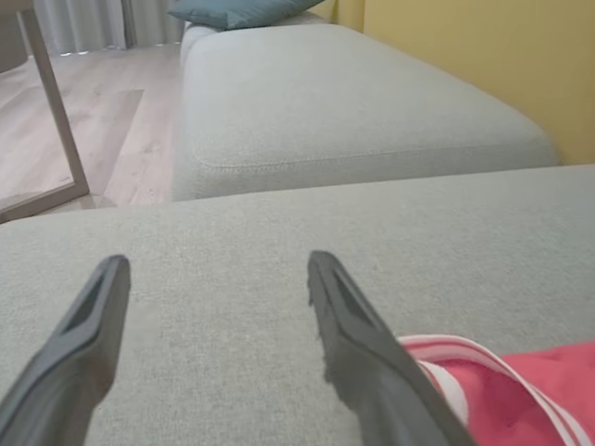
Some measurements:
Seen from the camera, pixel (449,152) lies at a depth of 0.67 m.
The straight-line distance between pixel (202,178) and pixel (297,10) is 1.30 m.
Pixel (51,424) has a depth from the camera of 0.06 m.
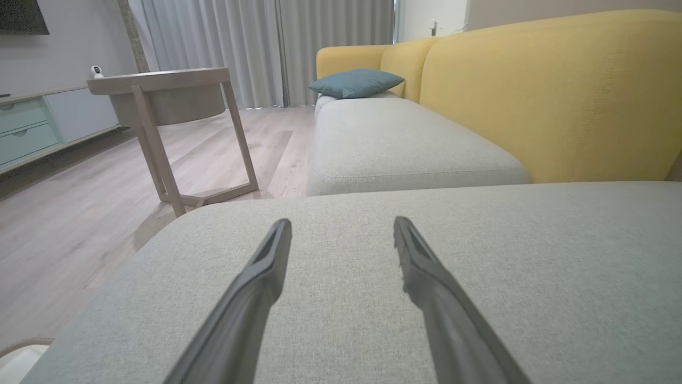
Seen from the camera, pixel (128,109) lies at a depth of 0.81 m.
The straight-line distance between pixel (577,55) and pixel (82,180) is 2.33 m.
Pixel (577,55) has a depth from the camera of 0.54 m.
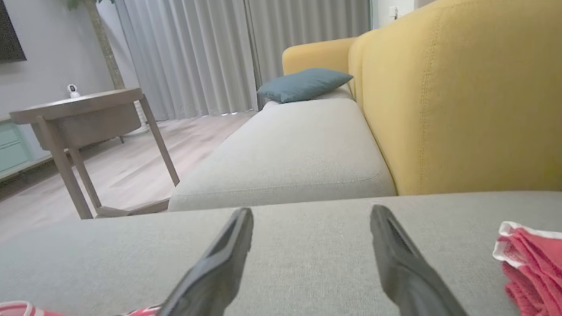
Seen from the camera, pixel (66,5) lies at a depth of 3.11 m.
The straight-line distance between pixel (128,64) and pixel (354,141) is 3.98 m.
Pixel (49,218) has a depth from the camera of 1.60 m.
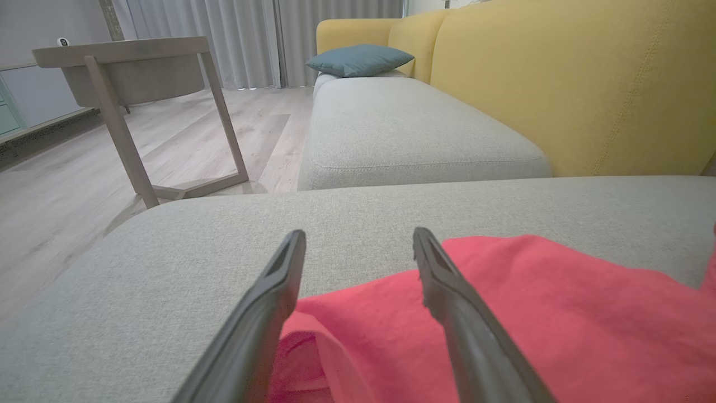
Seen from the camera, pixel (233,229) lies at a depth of 0.31 m.
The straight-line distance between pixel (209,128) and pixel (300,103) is 0.92 m.
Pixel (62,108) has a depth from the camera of 1.80 m.
